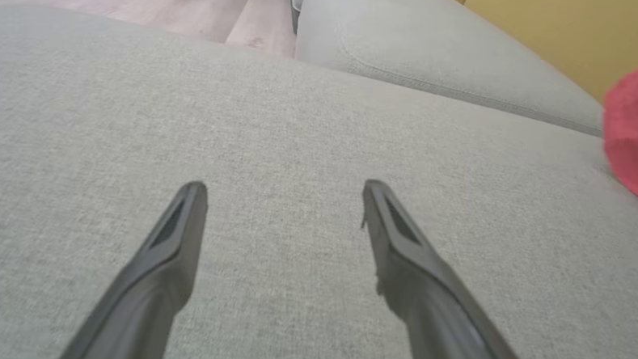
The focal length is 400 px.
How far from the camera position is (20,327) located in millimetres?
131

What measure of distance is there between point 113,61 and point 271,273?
23.1 centimetres

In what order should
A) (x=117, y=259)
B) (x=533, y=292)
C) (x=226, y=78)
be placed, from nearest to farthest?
(x=117, y=259), (x=533, y=292), (x=226, y=78)

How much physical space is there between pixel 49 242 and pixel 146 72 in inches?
6.99

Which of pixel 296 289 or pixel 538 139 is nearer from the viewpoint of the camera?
pixel 296 289

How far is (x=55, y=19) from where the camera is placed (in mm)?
345

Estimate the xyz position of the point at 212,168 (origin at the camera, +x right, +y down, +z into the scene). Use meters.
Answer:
(-0.061, -0.006, 0.221)

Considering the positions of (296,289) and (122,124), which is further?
(122,124)

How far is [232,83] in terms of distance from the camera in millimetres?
316

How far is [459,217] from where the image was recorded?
25.0 cm

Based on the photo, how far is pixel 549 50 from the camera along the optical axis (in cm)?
104.7

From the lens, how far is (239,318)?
6.29 inches

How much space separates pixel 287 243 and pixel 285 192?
0.037 meters

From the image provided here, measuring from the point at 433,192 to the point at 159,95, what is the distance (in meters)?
0.198

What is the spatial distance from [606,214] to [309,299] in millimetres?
253

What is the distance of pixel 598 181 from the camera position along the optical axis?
1.151 feet

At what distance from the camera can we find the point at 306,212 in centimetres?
21.5

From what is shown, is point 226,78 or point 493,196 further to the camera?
point 226,78

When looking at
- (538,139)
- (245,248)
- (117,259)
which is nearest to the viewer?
(117,259)

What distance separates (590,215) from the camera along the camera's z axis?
0.296 metres

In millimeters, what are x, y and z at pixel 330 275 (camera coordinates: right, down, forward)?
(5, 45, 189)

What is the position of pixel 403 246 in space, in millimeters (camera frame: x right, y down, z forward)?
(17, 14, 85)

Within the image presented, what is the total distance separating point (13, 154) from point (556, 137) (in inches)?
18.56
